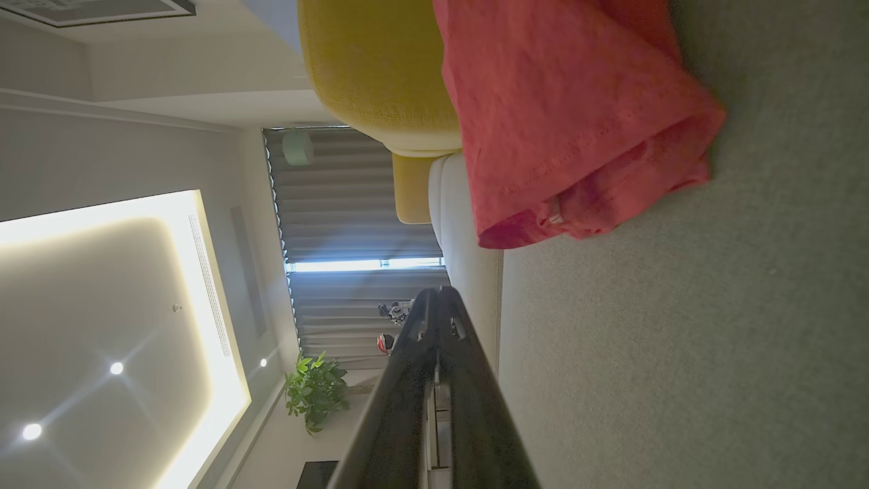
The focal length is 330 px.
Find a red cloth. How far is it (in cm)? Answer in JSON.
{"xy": [589, 119], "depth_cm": 13.4}
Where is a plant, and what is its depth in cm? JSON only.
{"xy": [315, 386], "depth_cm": 352.2}
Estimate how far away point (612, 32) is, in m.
0.12
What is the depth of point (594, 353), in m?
0.21
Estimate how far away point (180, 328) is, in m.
2.74
